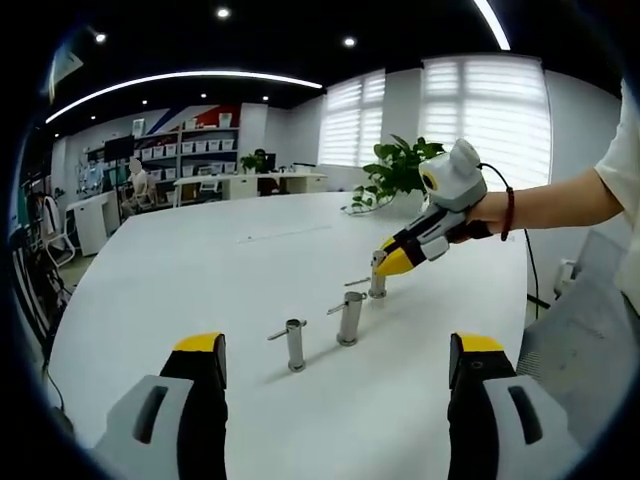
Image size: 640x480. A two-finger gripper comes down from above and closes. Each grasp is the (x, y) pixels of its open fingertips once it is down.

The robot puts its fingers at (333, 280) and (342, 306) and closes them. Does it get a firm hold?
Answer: No

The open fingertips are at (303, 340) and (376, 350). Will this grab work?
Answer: No

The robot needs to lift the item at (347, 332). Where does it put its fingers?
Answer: [[309, 322], [378, 315]]

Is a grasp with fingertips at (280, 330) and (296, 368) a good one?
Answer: Yes

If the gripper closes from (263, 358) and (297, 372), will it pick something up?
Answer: No

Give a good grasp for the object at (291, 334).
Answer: [[278, 340], [309, 353]]

